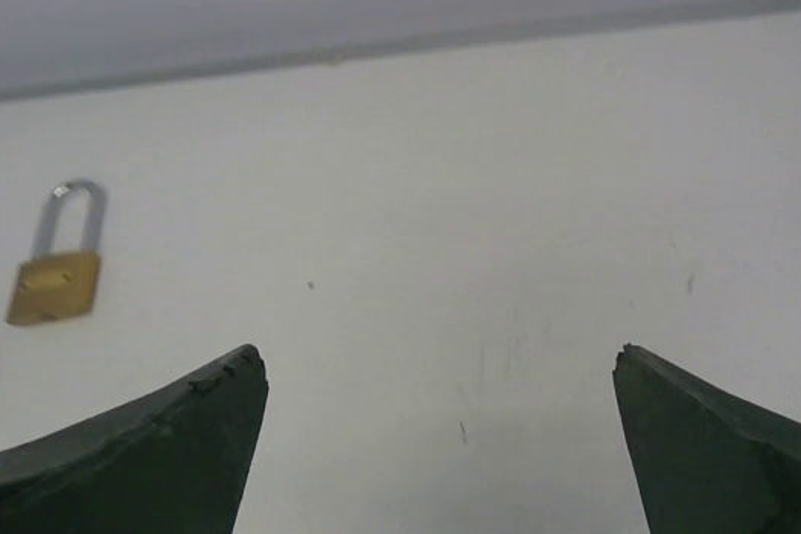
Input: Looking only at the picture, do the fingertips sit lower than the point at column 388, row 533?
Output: no
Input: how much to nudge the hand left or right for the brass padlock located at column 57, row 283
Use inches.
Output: 10.4 inches to the left
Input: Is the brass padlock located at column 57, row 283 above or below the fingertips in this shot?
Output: above
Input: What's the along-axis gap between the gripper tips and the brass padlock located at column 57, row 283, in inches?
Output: 6.8 inches
